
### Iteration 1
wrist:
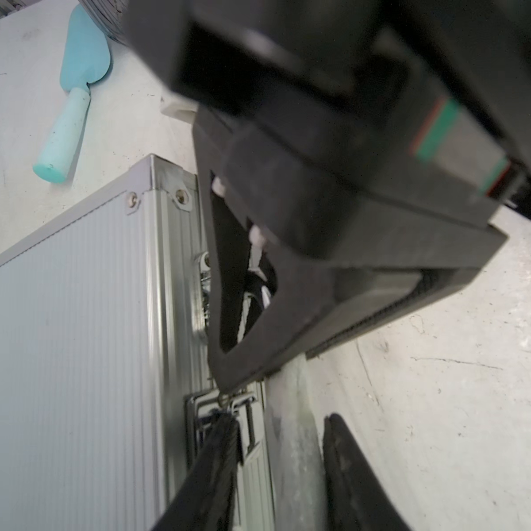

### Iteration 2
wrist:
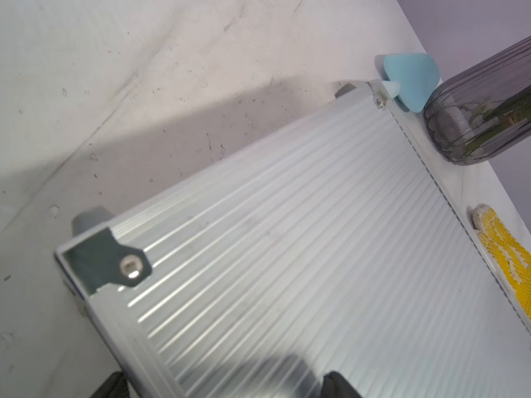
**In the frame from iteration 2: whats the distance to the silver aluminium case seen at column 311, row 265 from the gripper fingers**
~0.053 m

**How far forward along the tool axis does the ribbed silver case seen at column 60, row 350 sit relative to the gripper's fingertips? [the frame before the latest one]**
~0.044 m

